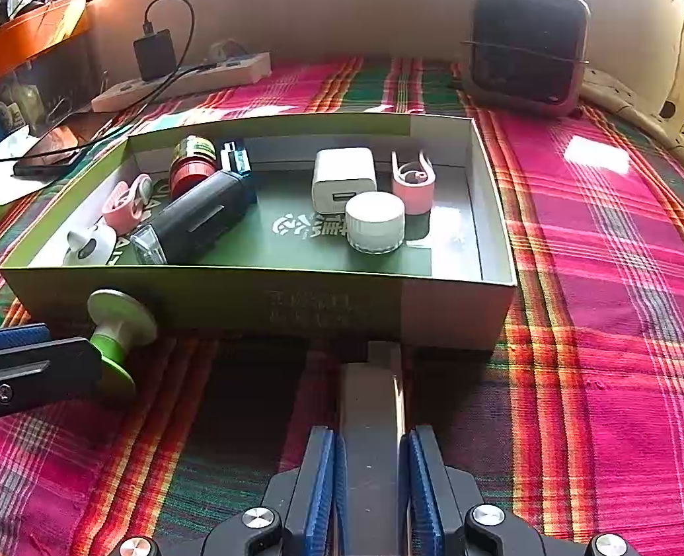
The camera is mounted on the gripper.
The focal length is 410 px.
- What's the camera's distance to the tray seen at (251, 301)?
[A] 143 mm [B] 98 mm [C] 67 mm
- [A] 143 mm
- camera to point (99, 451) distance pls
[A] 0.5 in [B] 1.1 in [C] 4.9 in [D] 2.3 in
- [C] 4.9 in
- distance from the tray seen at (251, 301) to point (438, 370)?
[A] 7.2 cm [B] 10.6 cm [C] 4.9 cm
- [A] 7.2 cm
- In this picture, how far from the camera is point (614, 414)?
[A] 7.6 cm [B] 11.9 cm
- [B] 11.9 cm
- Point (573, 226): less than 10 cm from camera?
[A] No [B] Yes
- [A] No
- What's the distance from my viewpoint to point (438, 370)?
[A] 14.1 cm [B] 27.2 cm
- [A] 14.1 cm
